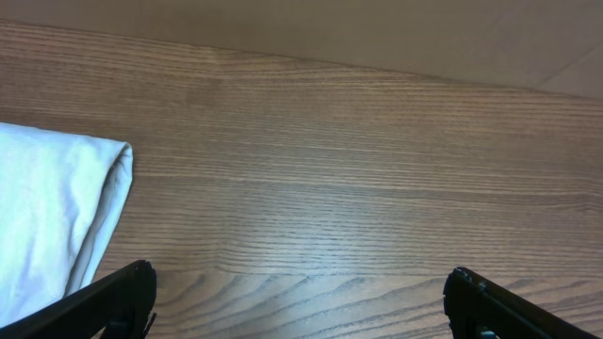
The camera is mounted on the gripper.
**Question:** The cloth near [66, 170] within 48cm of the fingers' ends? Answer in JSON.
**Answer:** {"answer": true}

